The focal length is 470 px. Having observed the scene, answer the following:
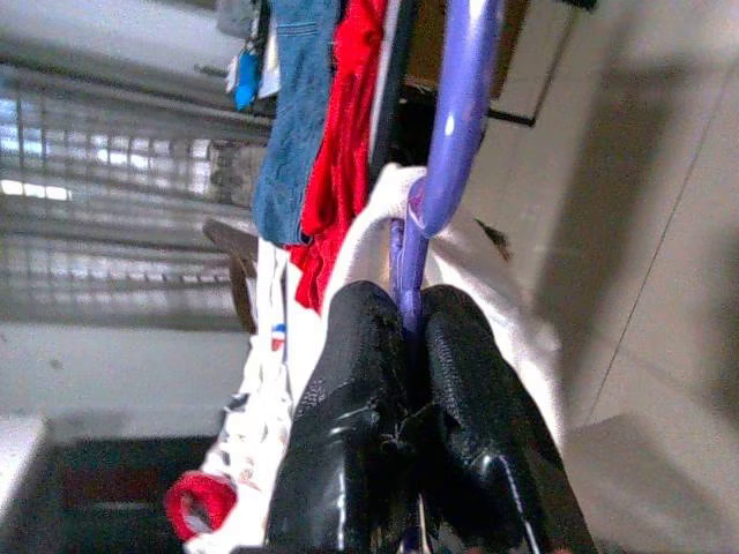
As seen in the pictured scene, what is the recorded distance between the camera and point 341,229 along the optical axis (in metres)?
0.494

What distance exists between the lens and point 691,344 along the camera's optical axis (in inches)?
32.91

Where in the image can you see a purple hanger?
(456, 115)

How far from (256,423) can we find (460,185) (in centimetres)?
88.9

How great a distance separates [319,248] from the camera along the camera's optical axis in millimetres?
560

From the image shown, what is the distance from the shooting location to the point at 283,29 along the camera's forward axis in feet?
1.920

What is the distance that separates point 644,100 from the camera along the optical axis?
3.101 feet

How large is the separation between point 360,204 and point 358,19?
179 millimetres

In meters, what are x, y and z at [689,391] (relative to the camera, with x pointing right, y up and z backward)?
(0.582, -0.213, -0.832)

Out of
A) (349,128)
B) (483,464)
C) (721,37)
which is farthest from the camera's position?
(721,37)

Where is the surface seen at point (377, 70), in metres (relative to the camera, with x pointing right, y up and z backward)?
(0.011, 0.196, -0.452)

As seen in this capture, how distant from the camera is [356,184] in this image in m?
0.479

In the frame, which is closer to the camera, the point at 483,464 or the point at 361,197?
the point at 483,464

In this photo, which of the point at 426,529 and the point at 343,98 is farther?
the point at 343,98

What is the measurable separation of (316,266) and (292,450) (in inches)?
20.02

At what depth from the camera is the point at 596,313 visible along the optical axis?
103.3 cm

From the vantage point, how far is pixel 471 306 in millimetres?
86

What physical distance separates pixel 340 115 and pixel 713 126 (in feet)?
2.396
